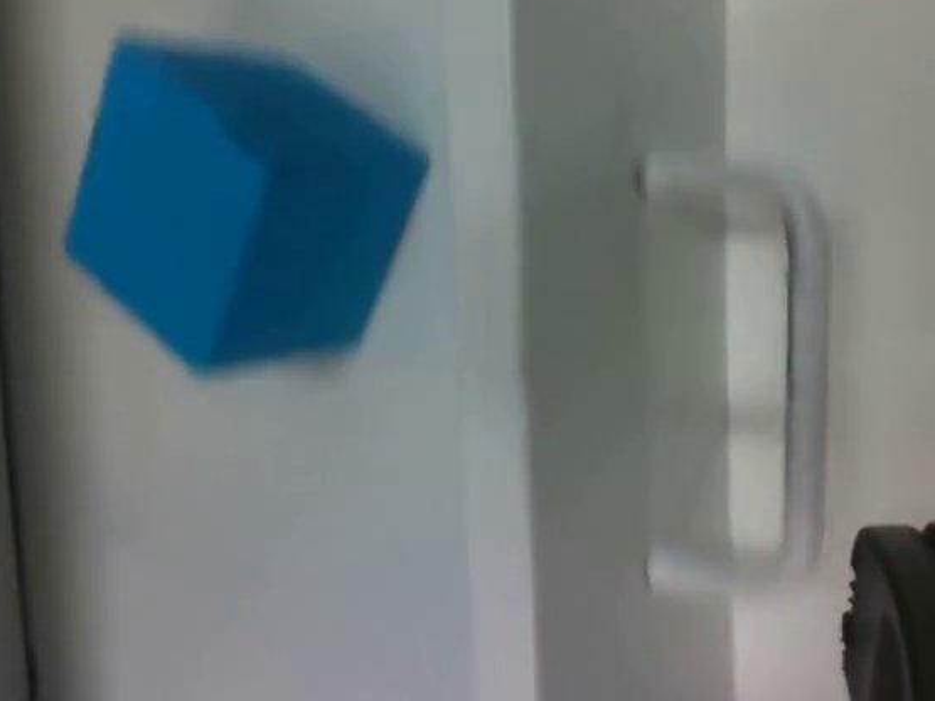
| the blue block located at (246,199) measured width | 7.1cm. |
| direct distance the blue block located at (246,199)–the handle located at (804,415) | 11.4cm. |
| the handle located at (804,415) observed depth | 19.1cm. |
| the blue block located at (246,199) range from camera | 20.2cm. |
